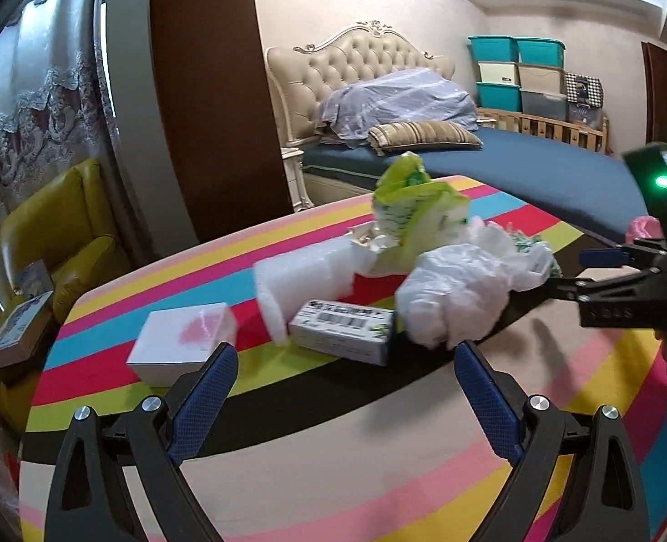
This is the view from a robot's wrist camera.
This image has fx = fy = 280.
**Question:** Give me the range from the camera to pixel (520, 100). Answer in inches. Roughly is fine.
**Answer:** 89

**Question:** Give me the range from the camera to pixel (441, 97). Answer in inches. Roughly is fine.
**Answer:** 63

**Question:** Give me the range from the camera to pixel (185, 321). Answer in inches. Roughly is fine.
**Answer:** 9

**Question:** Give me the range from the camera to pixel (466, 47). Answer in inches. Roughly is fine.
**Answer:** 92

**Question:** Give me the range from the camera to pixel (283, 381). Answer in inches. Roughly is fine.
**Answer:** 8

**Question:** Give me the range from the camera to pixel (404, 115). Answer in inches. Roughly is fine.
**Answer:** 60

